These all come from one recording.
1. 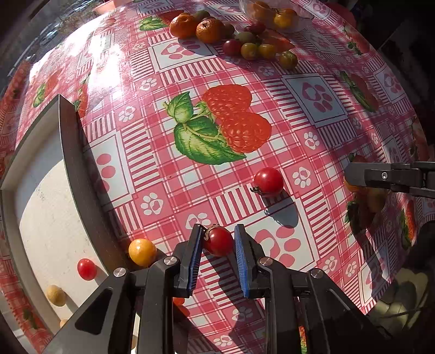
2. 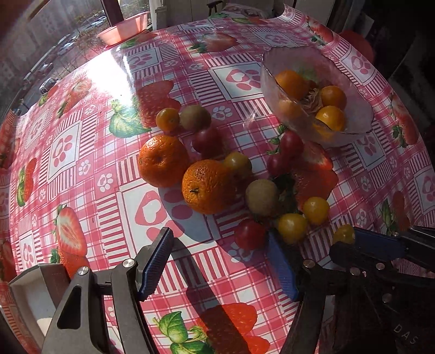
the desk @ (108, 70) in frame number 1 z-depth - 14 cm.
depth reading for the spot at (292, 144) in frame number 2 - 12 cm.
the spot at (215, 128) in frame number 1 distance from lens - 14 cm.
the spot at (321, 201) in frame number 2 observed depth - 11 cm.
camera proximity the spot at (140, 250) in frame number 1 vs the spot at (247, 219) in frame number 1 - The spot at (140, 250) in frame number 1.
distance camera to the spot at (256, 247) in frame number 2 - 11 cm.
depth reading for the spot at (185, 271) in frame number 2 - 11 cm.
